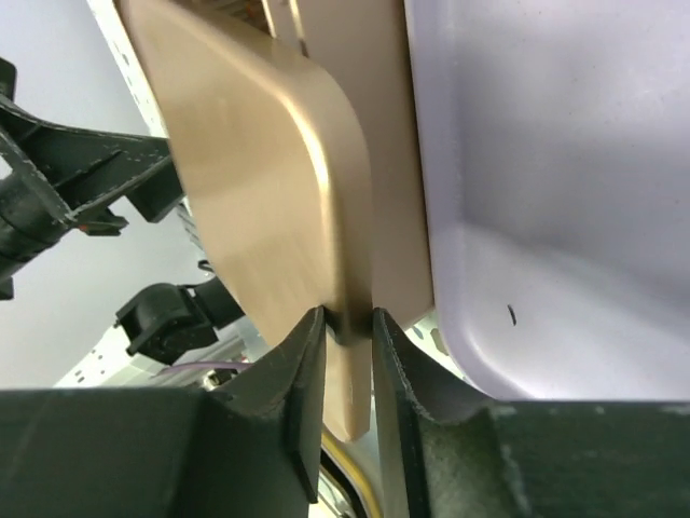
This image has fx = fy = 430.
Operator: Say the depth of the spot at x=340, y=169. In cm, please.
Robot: 10.8 cm
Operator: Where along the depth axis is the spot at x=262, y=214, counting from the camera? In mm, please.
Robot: 158 mm
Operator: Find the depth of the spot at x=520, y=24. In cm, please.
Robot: 11.7 cm
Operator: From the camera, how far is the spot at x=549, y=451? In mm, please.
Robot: 31 mm
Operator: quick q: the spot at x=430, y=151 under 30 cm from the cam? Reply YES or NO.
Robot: YES
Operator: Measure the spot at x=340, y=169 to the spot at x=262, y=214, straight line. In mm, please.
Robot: 58 mm
